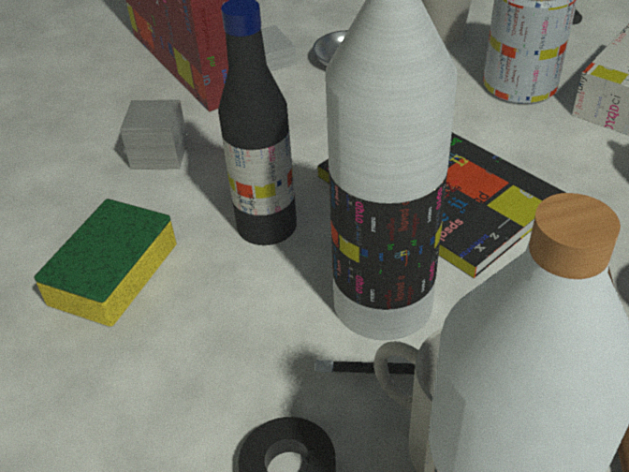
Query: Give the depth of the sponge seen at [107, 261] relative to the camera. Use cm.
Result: 64.7 cm
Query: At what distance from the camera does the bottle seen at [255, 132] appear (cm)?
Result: 61.5 cm
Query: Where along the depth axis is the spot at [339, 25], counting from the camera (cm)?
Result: 101.2 cm
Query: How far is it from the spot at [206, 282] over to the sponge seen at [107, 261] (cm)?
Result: 9.0 cm
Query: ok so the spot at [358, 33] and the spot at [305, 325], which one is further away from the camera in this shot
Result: The spot at [305, 325]
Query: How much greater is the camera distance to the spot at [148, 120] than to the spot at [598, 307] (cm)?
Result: 49.7 cm
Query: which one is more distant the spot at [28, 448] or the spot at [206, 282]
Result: The spot at [206, 282]
